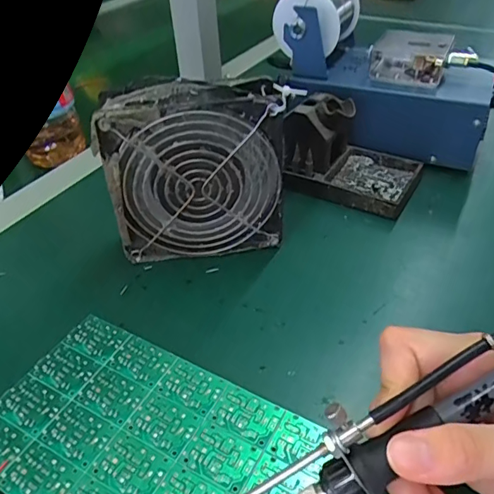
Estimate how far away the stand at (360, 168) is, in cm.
42.6
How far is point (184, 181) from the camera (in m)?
0.325
